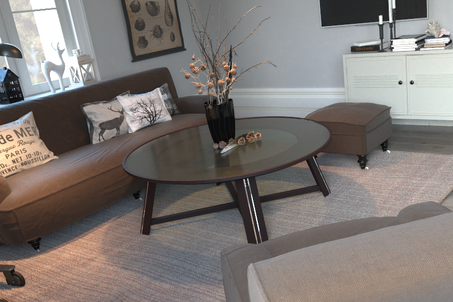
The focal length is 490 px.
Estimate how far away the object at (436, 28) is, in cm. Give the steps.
Endpoints: (428, 23), (449, 35)
True size: about 19.4 cm
Apparent size = sqrt((449 - 428)^2 + (35 - 23)^2) = 24 px
Distance from the camera = focal length * true size / apparent size = 490 * 19.4 / 24 = 396.1 cm
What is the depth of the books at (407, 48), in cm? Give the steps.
Endpoints: (392, 49), (420, 47)
True size: about 23.6 cm
Apparent size = sqrt((420 - 392)^2 + (49 - 47)^2) = 28 px
Distance from the camera = focal length * true size / apparent size = 490 * 23.6 / 28 = 413.0 cm
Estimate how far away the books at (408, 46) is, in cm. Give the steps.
Endpoints: (392, 48), (423, 44)
True size: about 26.8 cm
Apparent size = sqrt((423 - 392)^2 + (48 - 44)^2) = 31 px
Distance from the camera = focal length * true size / apparent size = 490 * 26.8 / 31 = 423.6 cm
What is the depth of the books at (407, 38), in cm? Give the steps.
Endpoints: (393, 39), (425, 37)
True size: about 27.0 cm
Apparent size = sqrt((425 - 393)^2 + (39 - 37)^2) = 32 px
Distance from the camera = focal length * true size / apparent size = 490 * 27.0 / 32 = 413.4 cm
